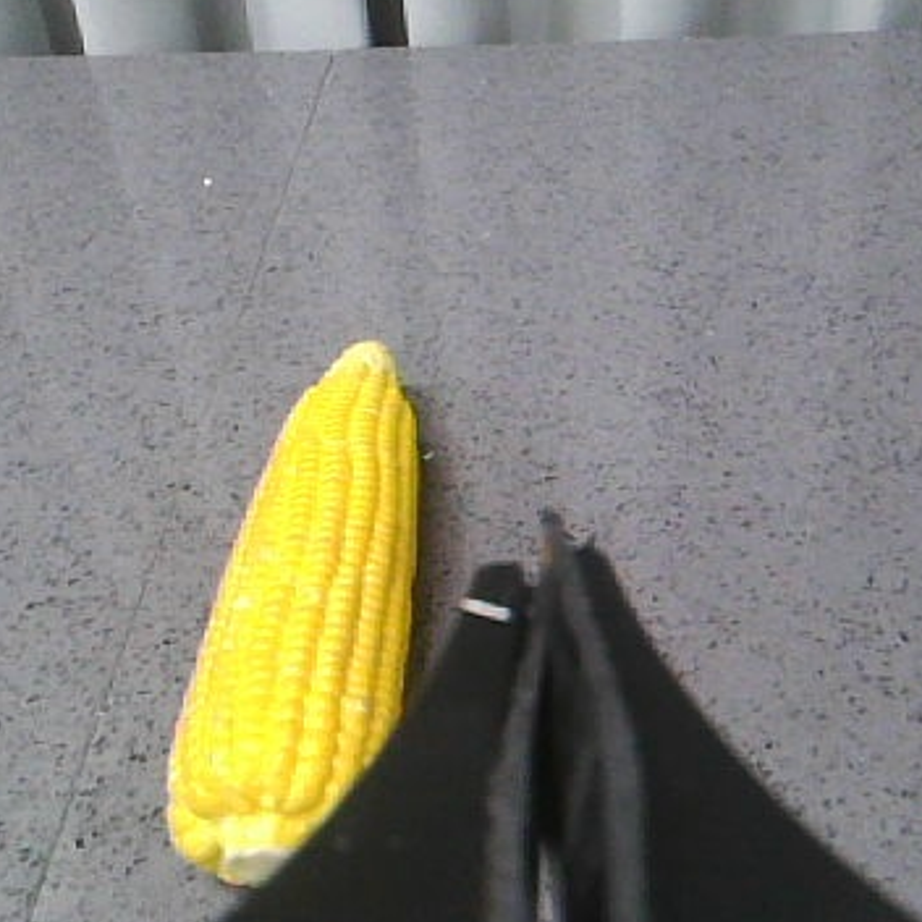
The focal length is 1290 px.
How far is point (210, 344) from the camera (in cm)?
47.5
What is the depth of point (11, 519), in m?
0.404
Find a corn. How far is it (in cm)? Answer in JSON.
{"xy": [297, 690], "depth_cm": 29.0}
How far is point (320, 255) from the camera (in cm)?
52.2
